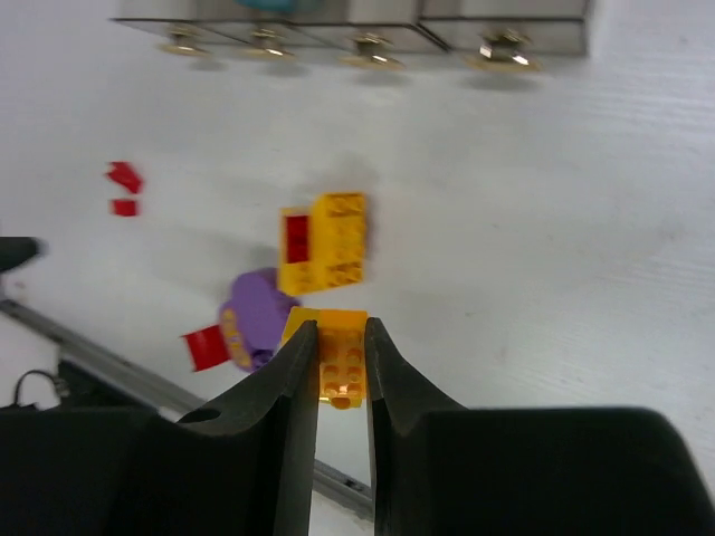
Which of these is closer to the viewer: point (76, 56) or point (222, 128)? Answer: Point (222, 128)
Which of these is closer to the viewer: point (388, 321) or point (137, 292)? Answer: Point (388, 321)
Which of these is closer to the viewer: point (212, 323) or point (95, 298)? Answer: Point (212, 323)
